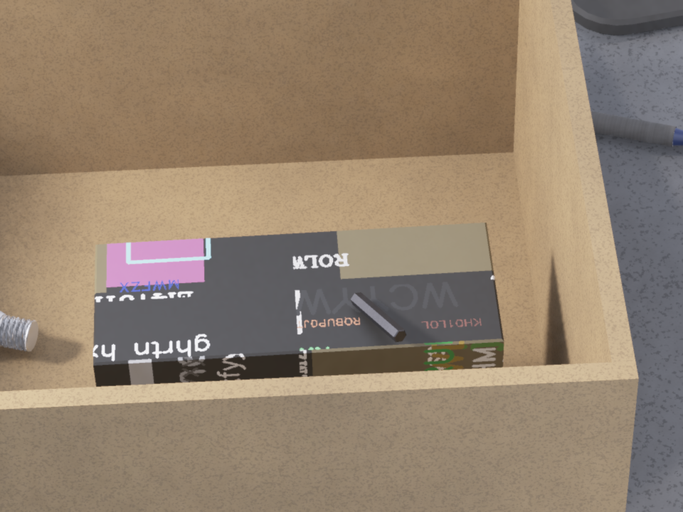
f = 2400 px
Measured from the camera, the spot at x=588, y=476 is 81.5 cm away.
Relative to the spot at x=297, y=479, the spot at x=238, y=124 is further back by 27.6 cm.
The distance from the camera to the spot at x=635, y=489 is 96.7 cm.
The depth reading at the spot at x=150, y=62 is 105.8 cm.
